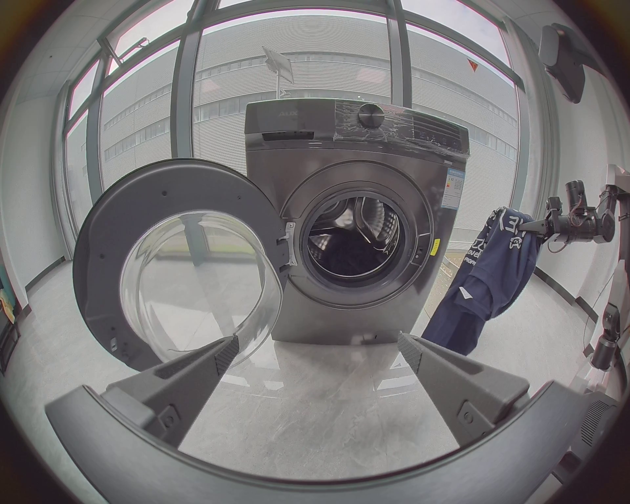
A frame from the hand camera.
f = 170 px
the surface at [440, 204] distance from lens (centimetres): 40
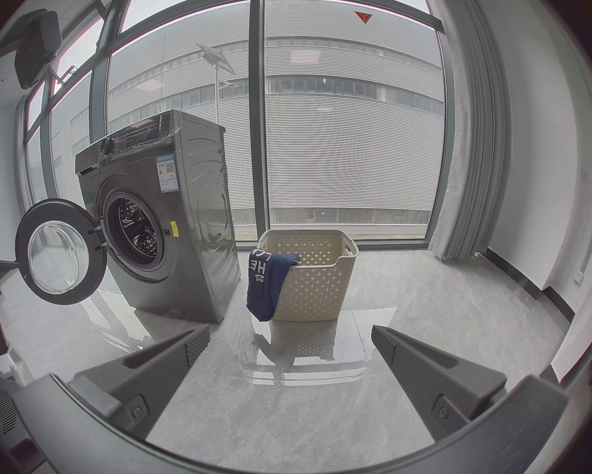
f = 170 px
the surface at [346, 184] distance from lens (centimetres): 121
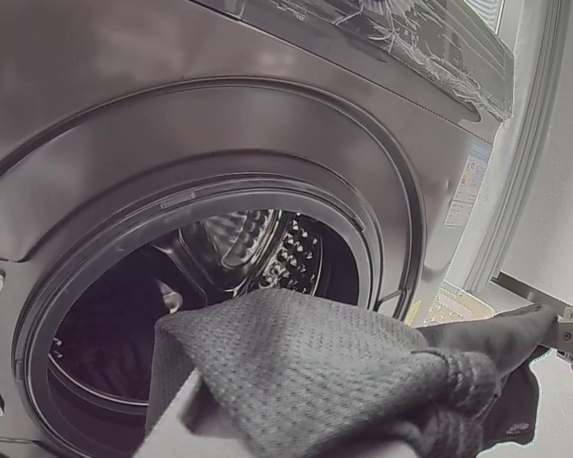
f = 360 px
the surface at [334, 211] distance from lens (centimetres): 29
